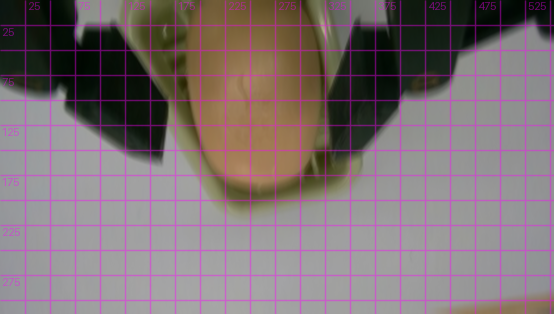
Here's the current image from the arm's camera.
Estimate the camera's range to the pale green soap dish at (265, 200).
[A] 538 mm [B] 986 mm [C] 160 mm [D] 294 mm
[C]
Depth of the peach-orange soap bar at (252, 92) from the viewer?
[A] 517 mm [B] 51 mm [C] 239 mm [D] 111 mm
[D]
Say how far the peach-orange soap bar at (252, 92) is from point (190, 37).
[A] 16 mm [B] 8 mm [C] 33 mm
[C]
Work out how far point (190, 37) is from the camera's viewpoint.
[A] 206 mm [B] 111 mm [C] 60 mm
[B]
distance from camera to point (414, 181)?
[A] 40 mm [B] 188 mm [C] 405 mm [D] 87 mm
[B]
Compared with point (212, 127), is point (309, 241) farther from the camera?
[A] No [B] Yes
[B]
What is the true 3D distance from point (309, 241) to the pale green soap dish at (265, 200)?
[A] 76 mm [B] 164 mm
[A]
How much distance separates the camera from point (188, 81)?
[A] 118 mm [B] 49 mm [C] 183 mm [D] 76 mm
[A]
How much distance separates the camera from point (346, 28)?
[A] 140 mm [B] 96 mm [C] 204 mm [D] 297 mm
[A]
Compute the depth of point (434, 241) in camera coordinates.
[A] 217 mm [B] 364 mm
[A]
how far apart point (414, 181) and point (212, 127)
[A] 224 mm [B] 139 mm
[B]
